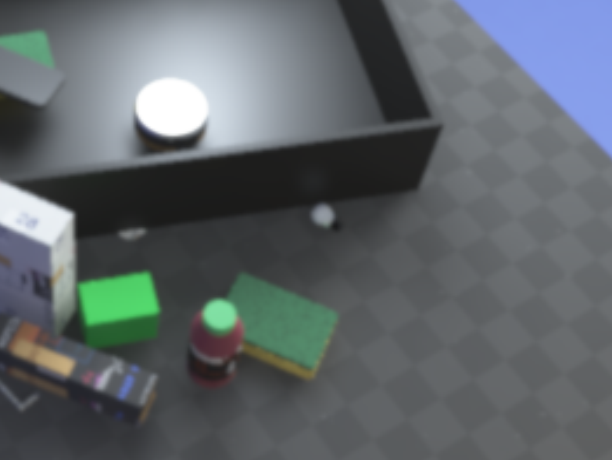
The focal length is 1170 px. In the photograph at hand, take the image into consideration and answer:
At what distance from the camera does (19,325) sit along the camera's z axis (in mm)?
1126

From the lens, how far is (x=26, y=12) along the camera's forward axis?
1407 millimetres

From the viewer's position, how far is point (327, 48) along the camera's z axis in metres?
1.446

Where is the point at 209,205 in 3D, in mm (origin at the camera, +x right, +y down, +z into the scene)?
(-104, -26, 1257)

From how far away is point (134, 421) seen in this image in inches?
44.32

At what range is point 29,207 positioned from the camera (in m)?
1.048

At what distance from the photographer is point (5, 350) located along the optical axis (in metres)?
1.108

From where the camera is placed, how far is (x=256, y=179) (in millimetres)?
1240

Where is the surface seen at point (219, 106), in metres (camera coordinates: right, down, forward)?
(-0.102, -0.144, 1.369)

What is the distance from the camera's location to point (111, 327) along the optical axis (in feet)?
3.766

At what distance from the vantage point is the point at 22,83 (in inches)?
50.15
